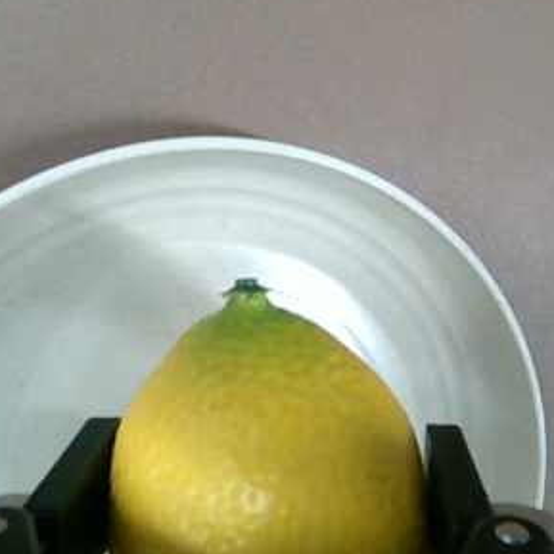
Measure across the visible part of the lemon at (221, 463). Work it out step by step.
Physical span ≈ 5.7 cm
Edge pixels: (112, 463), (420, 463)
Apparent span = 420 - 112 = 308 px
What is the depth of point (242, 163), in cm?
19.0
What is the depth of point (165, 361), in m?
0.146
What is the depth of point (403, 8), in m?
0.221
